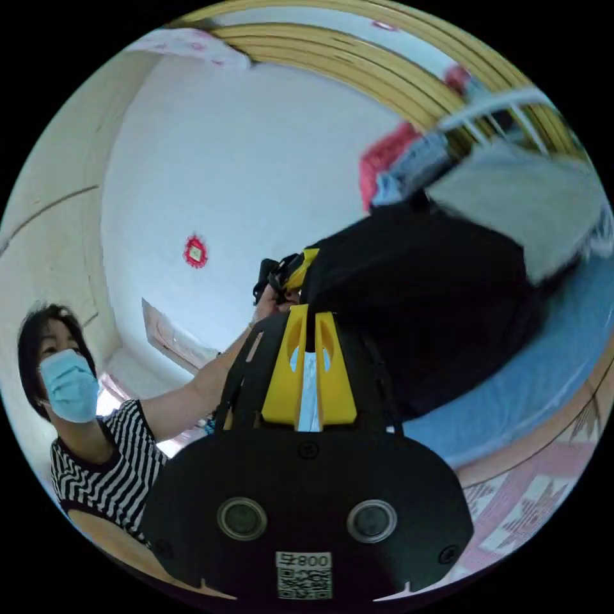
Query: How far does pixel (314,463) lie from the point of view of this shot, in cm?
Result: 4.1 cm
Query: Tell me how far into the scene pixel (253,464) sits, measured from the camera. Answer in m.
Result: 0.040 m
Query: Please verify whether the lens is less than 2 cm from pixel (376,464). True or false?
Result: false
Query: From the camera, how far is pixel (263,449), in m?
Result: 0.044 m
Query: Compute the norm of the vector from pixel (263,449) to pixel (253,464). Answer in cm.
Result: 0.6 cm
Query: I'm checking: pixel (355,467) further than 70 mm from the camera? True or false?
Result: false
